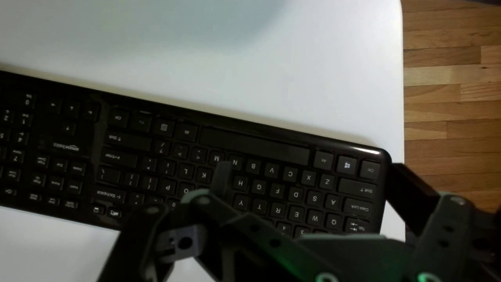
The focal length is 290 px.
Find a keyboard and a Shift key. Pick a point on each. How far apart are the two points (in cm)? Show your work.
Keyboard: at (107, 153), depth ≈ 29.5 cm
Shift key: at (115, 138), depth ≈ 29.5 cm
Difference across the image ≈ 1.8 cm
Depth difference = 29.5 − 29.5 = 0.0 cm
Total distance = √(difference across the image² + depth difference²) = √(1.8² + 0.0²) = 1.8 cm
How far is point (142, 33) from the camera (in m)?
0.31
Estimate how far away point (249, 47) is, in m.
0.30
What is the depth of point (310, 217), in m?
0.29
